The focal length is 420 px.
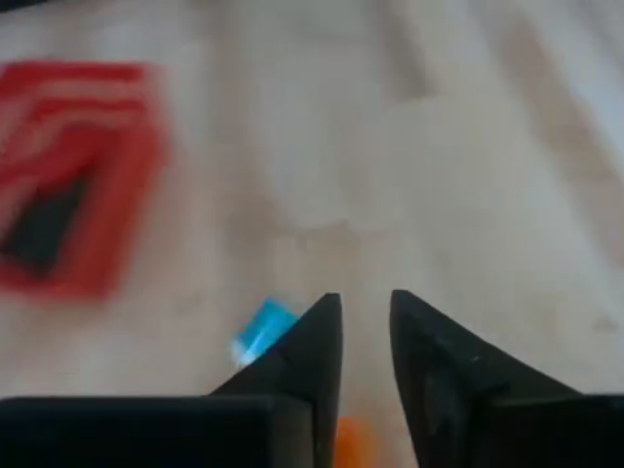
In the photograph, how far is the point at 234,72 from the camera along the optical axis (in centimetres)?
32.4

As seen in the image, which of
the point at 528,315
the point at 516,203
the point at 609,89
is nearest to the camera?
the point at 528,315

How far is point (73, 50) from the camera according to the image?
0.359 metres

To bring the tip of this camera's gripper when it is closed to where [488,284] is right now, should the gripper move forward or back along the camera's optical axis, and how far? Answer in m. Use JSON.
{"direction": "forward", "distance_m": 0.121}

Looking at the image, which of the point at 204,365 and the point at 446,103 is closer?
the point at 204,365

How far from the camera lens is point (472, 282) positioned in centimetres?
23.1

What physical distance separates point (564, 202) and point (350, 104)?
0.501 ft

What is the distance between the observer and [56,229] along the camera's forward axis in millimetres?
257

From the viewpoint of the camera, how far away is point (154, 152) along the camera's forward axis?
30.0cm

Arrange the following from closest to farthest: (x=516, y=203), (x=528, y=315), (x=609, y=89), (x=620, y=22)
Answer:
(x=528, y=315) → (x=516, y=203) → (x=609, y=89) → (x=620, y=22)

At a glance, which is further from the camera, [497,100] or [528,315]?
[497,100]

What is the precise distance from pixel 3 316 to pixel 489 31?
1.253ft

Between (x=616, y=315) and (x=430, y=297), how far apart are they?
97mm

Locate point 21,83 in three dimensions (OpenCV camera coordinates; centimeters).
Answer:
(-19.1, -9.9, 28.5)

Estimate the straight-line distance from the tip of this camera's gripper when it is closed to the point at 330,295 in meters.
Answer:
0.011

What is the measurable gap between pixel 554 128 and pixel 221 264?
230 millimetres

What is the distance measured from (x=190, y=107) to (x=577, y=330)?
28.9 cm

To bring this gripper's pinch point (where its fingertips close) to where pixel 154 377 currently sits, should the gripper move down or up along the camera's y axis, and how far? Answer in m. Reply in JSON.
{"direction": "down", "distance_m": 0.059}

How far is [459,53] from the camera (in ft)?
0.994

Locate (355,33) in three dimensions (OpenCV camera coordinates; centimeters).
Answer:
(3.4, -15.6, 32.6)

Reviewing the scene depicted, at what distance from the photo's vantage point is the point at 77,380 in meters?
0.239

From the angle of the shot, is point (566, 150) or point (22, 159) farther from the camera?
point (22, 159)

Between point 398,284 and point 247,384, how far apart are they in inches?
7.29

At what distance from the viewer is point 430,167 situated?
266mm

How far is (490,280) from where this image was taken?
230 millimetres

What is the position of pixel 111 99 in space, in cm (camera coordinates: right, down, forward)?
(-13.0, -8.8, 27.9)

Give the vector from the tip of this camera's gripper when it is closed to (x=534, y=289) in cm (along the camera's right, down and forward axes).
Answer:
(10.8, 1.0, 11.6)
